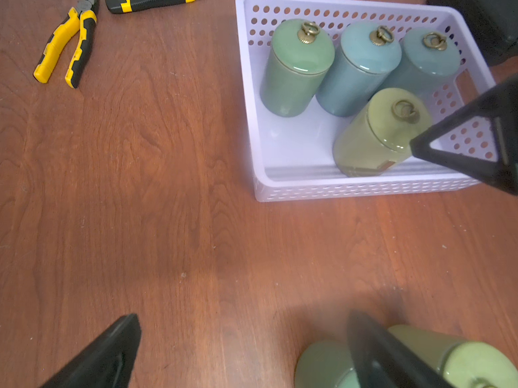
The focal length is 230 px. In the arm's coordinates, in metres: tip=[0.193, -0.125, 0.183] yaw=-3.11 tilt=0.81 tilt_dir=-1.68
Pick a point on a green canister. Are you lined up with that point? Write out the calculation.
Green canister: at (322, 365)
Going straight down, the gripper lands at: (224, 293)
Gap right in the picture ≈ 0.088 m
Gap up in the picture ≈ -0.057 m
Picture right, in the arm's axes = (cos(yaw), sin(yaw)) = (cos(-3.11), sin(-3.11)) = (-1.000, -0.032)
Picture up, in the arm's axes = (-sin(yaw), cos(yaw)) = (0.032, -1.000)
Move = gap right * picture right + gap up * picture up = 0.088 * (-1.000, -0.032) + (-0.057) * (0.032, -1.000) = (-0.090, 0.054) m
Target = tip + move = (0.193, -0.125) + (-0.090, 0.054) = (0.103, -0.071) m
Length of the move = sqrt((-0.090)^2 + 0.054^2) = 0.105 m
Lined up (within 0.02 m)? 0.105 >= 0.02, so no
